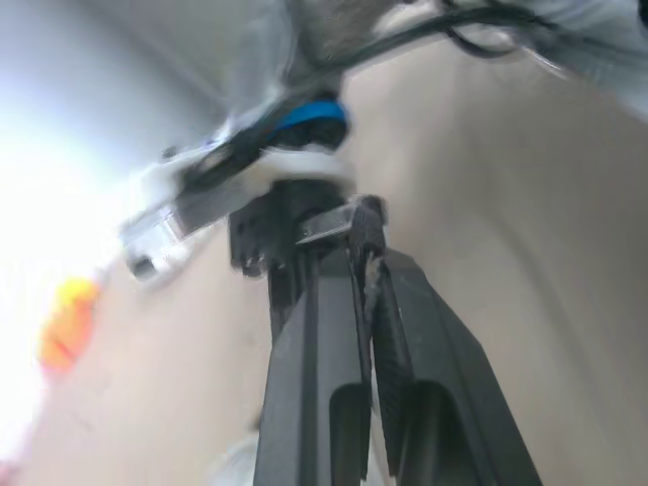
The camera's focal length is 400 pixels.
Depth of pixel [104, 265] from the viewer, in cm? 78.7
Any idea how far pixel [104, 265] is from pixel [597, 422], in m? 0.847
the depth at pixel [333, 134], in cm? 18.1
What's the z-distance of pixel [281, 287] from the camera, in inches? 6.4
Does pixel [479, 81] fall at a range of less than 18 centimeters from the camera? No
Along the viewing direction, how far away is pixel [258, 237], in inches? 6.4
